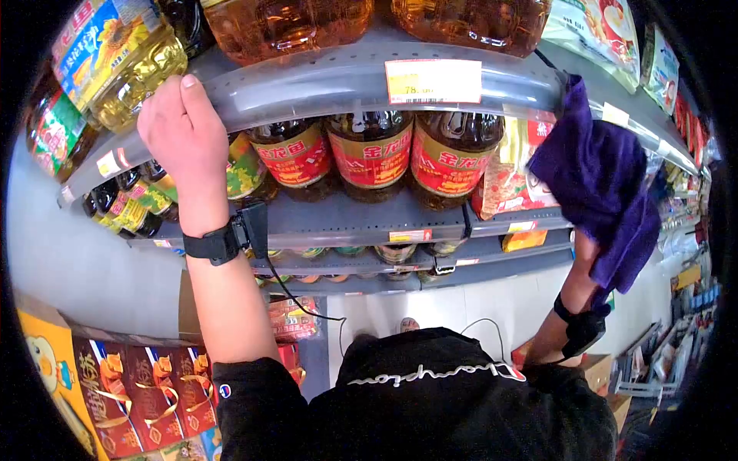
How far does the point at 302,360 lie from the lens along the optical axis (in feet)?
4.01

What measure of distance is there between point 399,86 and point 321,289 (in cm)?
128.6

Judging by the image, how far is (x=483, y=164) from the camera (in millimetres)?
347

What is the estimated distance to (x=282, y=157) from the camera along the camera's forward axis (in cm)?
38.0

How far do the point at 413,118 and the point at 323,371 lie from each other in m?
1.49

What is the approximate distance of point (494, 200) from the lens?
468 millimetres

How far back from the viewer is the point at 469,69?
0.483ft

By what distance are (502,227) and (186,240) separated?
24.30 inches

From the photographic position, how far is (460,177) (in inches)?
14.96

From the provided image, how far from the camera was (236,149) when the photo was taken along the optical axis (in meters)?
0.40

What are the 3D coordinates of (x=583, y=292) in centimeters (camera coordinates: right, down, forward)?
(25.5, 8.5, 18.0)

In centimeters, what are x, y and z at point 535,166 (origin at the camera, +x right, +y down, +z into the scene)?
(17.6, -5.6, 19.6)

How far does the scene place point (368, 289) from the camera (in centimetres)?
126.9

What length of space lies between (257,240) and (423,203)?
391 millimetres

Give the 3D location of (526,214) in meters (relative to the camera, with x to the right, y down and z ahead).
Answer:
(0.403, -0.016, 0.499)

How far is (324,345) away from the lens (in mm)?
1284
